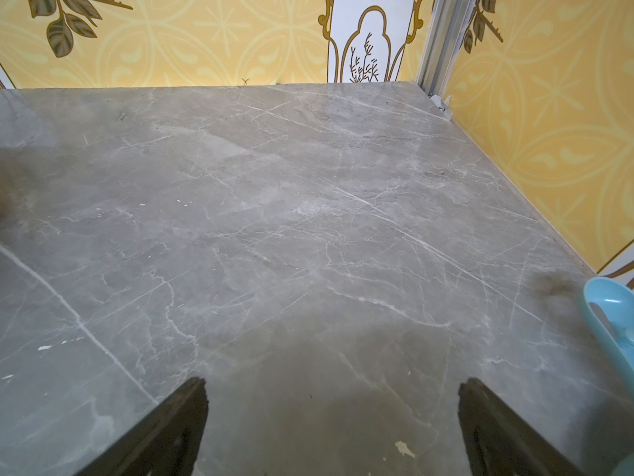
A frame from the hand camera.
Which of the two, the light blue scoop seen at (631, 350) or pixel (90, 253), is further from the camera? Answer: pixel (90, 253)
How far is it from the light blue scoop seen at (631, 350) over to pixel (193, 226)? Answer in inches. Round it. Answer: 12 in
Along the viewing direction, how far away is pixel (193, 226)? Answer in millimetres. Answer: 227 mm
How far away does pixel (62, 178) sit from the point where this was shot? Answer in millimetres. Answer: 253 mm
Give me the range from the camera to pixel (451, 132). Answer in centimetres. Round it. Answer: 36 cm
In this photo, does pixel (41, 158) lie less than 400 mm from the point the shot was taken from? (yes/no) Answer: yes
